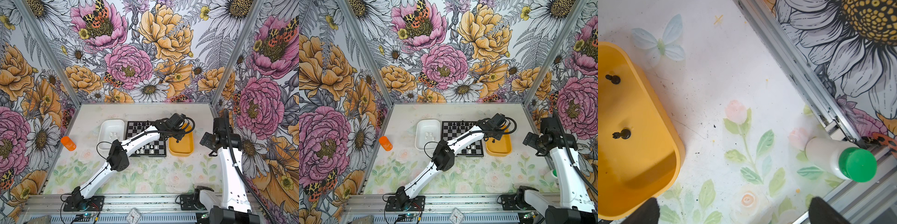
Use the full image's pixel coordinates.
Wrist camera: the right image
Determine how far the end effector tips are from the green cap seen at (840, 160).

18.2 centimetres

